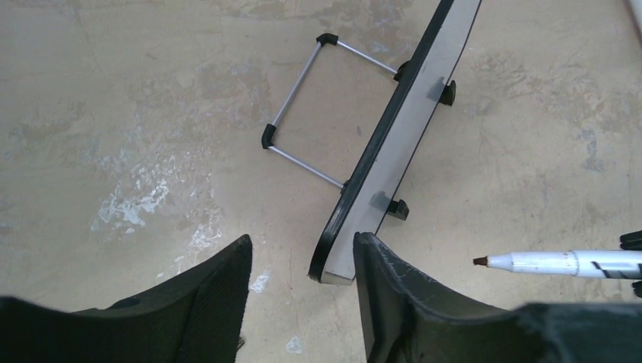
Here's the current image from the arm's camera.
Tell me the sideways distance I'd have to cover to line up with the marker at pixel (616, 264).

0.108 m right

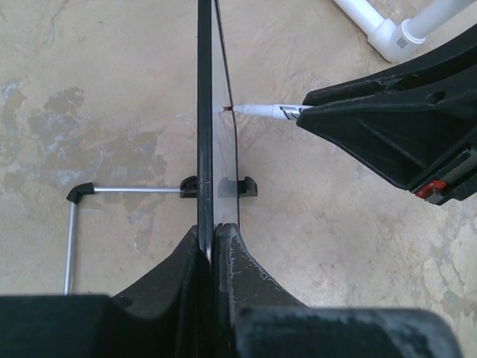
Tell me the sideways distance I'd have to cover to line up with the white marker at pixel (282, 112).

0.040 m right

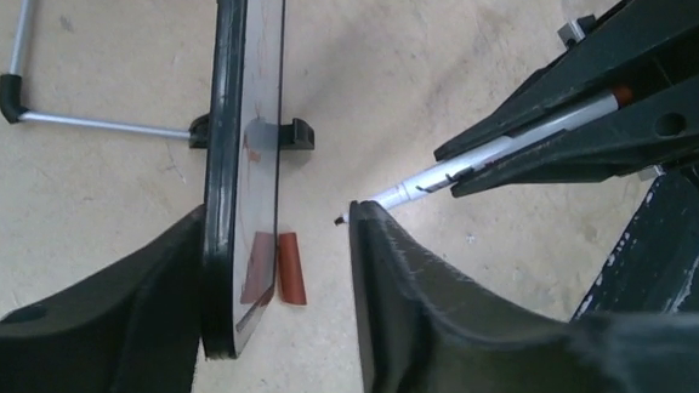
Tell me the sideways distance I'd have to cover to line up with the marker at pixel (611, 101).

0.119 m right

